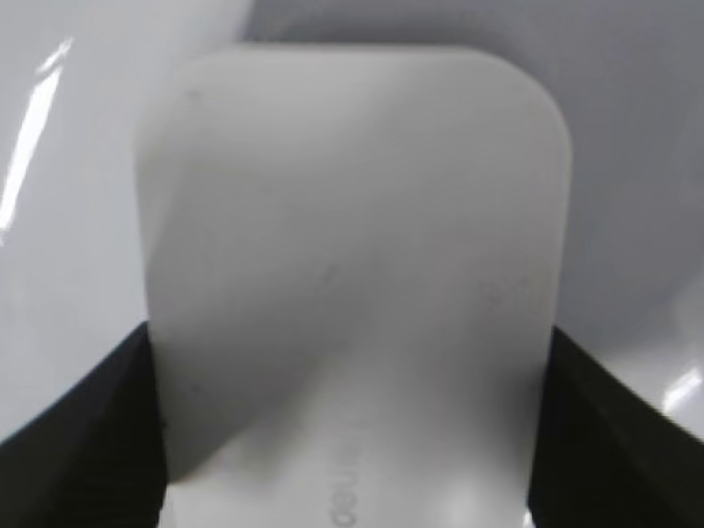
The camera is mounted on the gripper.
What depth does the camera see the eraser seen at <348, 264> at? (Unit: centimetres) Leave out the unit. 10.1
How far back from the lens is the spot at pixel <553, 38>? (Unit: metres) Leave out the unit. 0.120
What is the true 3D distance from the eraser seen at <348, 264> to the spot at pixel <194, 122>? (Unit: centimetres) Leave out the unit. 3.1
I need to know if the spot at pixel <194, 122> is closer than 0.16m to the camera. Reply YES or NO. YES.
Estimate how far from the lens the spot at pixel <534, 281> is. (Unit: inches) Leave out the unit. 4.0
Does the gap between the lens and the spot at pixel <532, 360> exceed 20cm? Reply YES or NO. NO.
